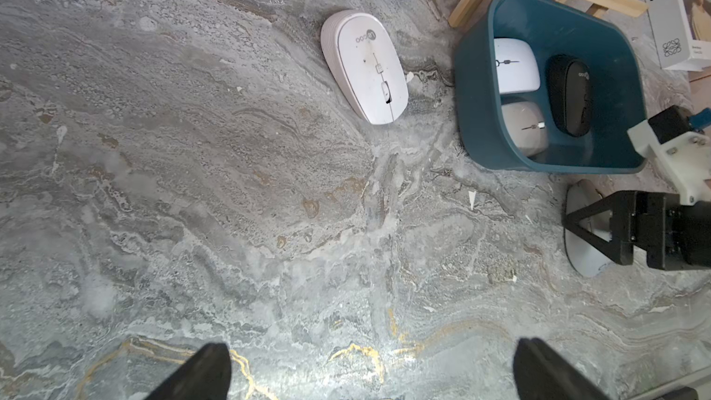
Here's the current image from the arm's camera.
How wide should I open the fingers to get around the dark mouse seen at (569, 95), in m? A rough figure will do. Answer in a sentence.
Side to side, the width of the dark mouse seen at (569, 95) is about 0.05 m.
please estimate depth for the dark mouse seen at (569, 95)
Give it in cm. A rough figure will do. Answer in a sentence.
From the viewpoint of this photo, the dark mouse seen at (569, 95) is 37 cm away.
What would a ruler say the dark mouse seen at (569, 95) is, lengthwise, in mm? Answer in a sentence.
Based on the photo, the length of the dark mouse seen at (569, 95) is estimated at 92 mm.
